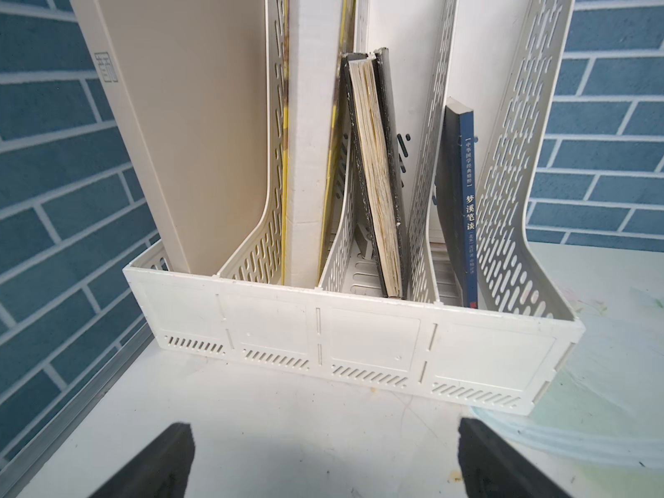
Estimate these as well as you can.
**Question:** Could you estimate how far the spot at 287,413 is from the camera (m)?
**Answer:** 0.208

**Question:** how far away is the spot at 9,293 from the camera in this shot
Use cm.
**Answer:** 21.6

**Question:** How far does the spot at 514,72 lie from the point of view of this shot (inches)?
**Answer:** 12.4

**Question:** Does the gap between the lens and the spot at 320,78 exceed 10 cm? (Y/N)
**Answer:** Y

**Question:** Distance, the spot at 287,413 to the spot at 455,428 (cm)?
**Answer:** 12.5

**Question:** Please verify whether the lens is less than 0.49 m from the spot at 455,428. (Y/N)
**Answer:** Y

